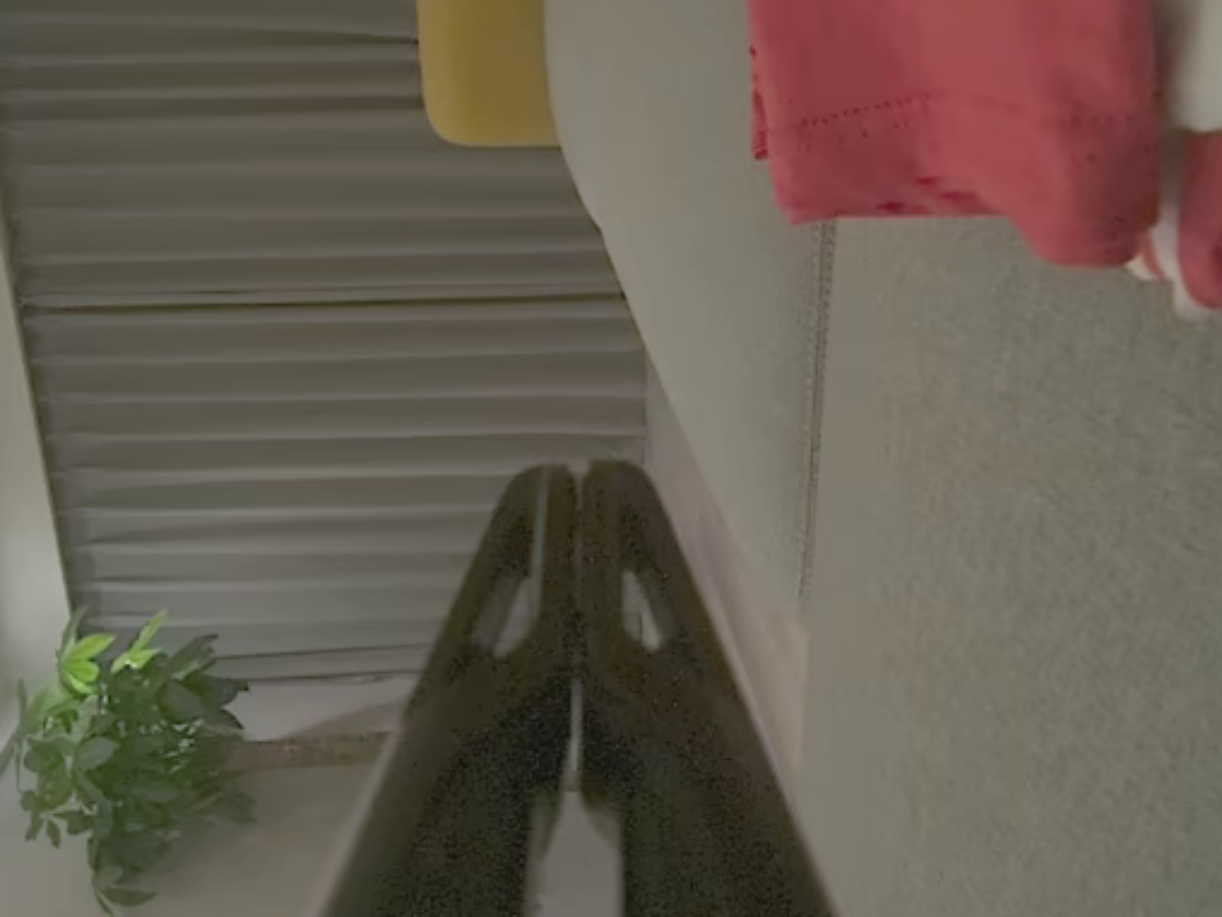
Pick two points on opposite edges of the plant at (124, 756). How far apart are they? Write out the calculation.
Real size ≈ 76.4 cm
Edges: (29, 831), (226, 677)
Apparent size = sqrt((226 - 29)^2 + (831 - 677)^2) = 250 px
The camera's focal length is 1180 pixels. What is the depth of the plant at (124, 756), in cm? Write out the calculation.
Distance = focal length * real size / apparent size = 1180 * 76.4 / 250 = 360.6 cm
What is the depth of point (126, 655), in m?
3.720
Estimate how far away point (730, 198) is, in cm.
66.9
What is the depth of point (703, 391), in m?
0.779
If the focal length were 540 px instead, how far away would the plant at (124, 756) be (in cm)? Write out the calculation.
Distance = focal length * real size / apparent size = 540 * 76.4 / 250 = 165.0 cm
